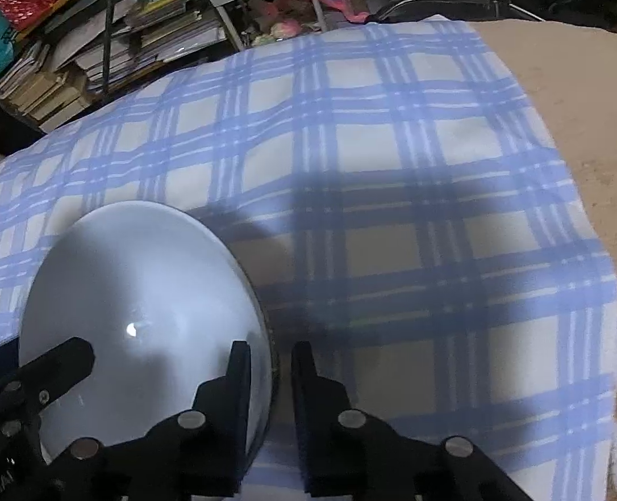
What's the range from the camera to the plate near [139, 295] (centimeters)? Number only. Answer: 13.7
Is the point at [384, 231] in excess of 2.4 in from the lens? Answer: Yep.
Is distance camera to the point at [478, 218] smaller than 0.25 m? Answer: Yep.
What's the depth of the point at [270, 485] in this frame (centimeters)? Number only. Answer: 11.6
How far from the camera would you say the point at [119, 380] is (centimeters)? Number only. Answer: 13.4
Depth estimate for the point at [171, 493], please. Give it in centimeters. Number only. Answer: 5.0
